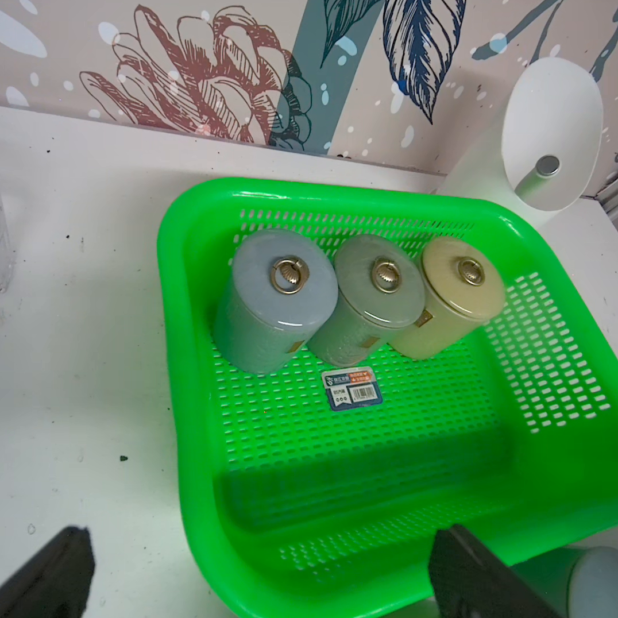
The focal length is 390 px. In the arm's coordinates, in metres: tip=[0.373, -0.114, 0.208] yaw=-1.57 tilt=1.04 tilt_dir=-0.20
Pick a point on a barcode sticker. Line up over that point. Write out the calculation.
Barcode sticker: pixel (353, 388)
Going straight down, the gripper lands at: (197, 552)
Gap right in the picture ≈ 0.146 m
Gap up in the picture ≈ 0.125 m
Picture right, in the arm's axes = (cos(yaw), sin(yaw)) = (cos(-1.57), sin(-1.57)) = (0.001, -1.000)
Picture up, in the arm's axes = (-sin(yaw), cos(yaw)) = (1.000, 0.001)
Move = gap right · picture right + gap up · picture up = 0.146 · (0.001, -1.000) + 0.125 · (1.000, 0.001) = (0.125, -0.146) m
New position = tip + move = (0.373, -0.114) + (0.125, -0.146) = (0.498, -0.260) m
Length of the move = √(0.125² + (-0.146)²) = 0.192 m
Already lined up (within 0.02 m)? 0.192 ≥ 0.02, so no
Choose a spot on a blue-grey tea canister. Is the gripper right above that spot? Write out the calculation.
Blue-grey tea canister: pixel (609, 593)
Going straight down, the gripper lands at: (197, 552)
Gap right in the picture ≈ 0.243 m
Gap up in the picture ≈ -0.019 m
Picture right, in the arm's axes = (cos(yaw), sin(yaw)) = (cos(-1.57), sin(-1.57)) = (0.001, -1.000)
Picture up, in the arm's axes = (-sin(yaw), cos(yaw)) = (1.000, 0.001)
Move = gap right · picture right + gap up · picture up = 0.243 · (0.001, -1.000) + (-0.019) · (1.000, 0.001) = (-0.019, -0.243) m
New position = tip + move = (0.373, -0.114) + (-0.019, -0.243) = (0.354, -0.357) m
Length of the move = √((-0.019)² + (-0.243)²) = 0.244 m
Lined up (within 0.02 m)? 0.244 ≥ 0.02, so no
